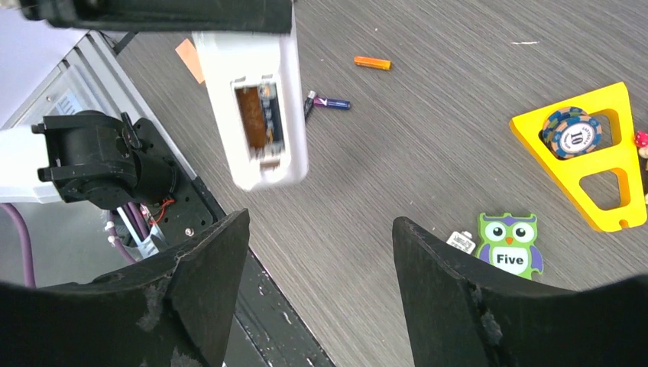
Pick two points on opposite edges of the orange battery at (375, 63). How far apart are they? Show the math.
True span ≈ 4.4 cm
Edge pixels: (354, 60), (391, 66)
Span in pixels = sqrt((391 - 354)^2 + (66 - 60)^2) = 37 px
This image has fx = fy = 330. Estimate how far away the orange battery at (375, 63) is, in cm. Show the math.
Distance from the camera = focal length * true span / span in pixels = 330 * 4.4 / 37 = 39.2 cm
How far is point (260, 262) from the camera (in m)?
0.390
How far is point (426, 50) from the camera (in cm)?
37.0
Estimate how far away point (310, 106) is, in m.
0.395
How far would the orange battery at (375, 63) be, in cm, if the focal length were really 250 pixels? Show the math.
Distance from the camera = focal length * true span / span in pixels = 250 * 4.4 / 37 = 29.7 cm
